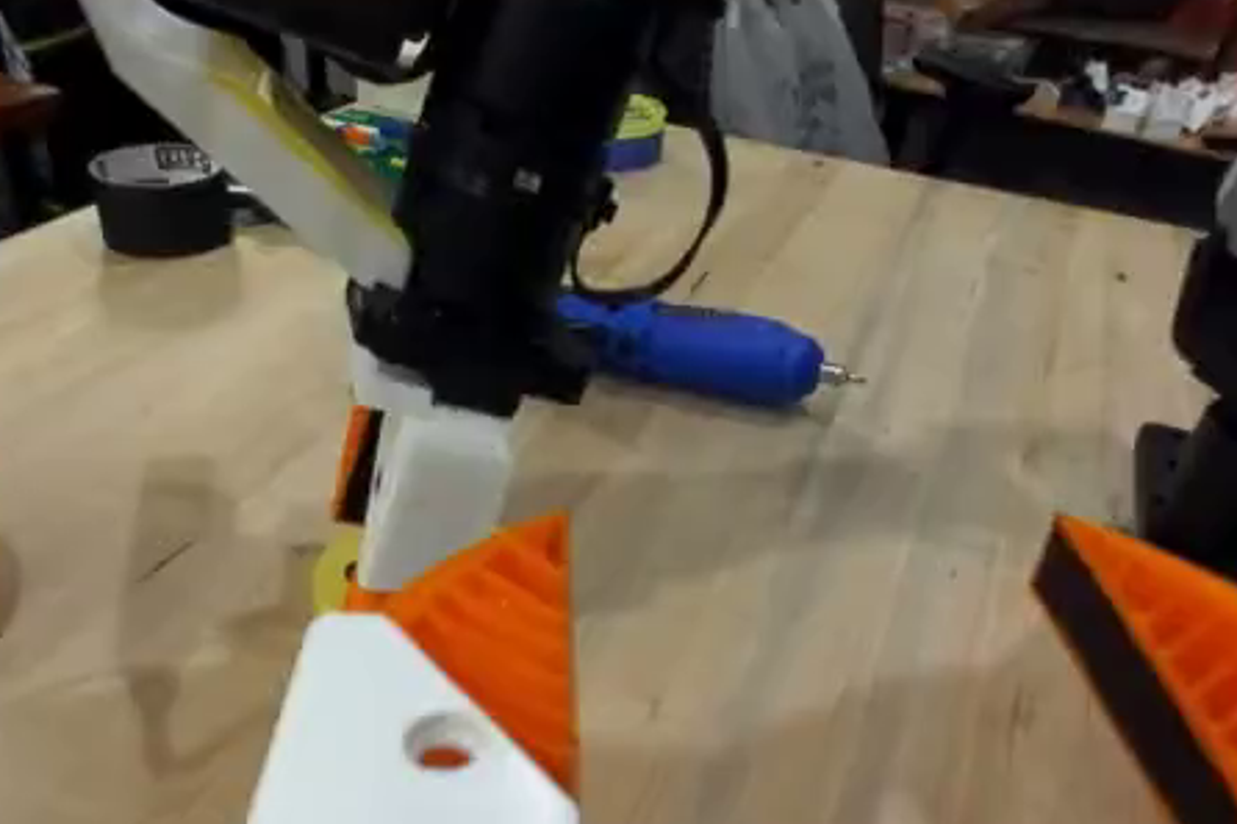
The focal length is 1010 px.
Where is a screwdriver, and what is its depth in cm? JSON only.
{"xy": [711, 353], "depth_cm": 54.4}
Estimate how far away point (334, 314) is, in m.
0.619
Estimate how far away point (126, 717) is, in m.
0.358
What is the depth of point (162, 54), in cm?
25.0
